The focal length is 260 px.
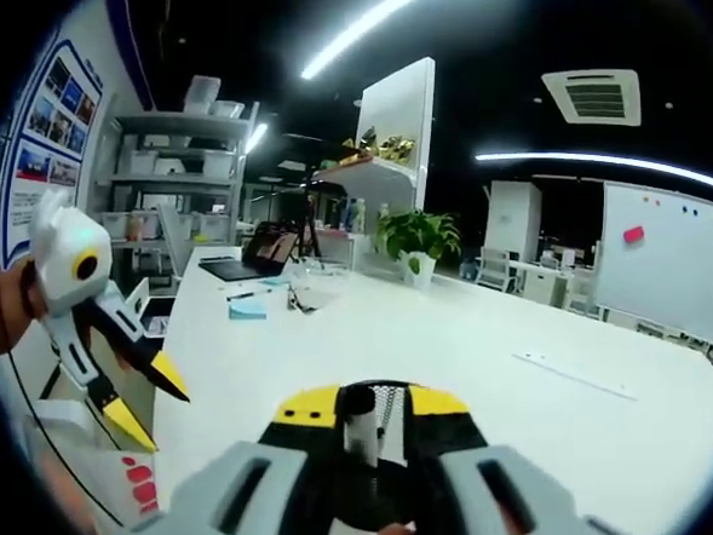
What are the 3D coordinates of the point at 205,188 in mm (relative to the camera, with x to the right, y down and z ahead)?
(-1659, -850, 2331)

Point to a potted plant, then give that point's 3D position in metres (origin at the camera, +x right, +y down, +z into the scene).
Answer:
(419, 239), at (0.234, -0.106, 0.927)

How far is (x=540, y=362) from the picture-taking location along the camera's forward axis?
0.378m

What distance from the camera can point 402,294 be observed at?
0.838 m

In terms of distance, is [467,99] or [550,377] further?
[467,99]

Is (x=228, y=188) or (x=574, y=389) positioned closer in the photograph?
(x=574, y=389)

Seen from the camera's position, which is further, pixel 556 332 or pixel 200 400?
pixel 556 332

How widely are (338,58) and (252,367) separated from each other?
2979 millimetres

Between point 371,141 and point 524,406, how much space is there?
4.012 ft

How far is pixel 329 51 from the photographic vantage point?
1723 millimetres

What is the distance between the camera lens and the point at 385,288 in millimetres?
906

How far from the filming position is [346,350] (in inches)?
16.68

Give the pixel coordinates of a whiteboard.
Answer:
(665, 256)

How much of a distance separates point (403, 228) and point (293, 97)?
3315 mm

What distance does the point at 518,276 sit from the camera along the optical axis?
315.6cm

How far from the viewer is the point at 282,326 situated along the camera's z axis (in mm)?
489

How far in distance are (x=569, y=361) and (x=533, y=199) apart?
564.8cm

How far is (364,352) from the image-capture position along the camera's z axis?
422 mm

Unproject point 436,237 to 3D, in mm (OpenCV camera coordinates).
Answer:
(306, -114, 942)
